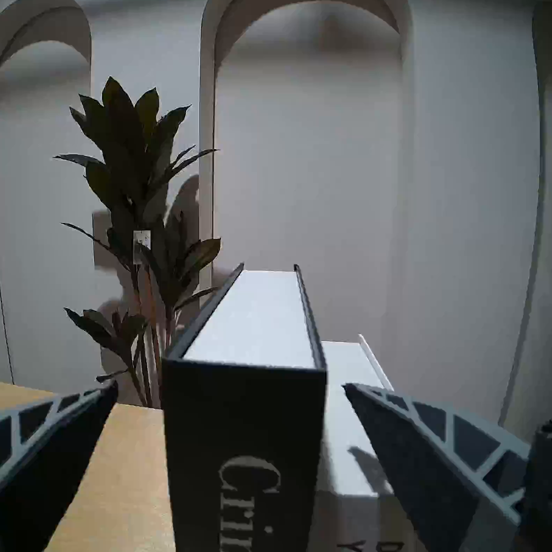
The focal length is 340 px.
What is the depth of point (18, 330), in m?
1.906
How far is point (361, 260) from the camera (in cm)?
145.0
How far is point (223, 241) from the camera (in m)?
1.564
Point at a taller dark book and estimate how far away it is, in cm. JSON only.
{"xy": [244, 375], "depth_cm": 7.9}
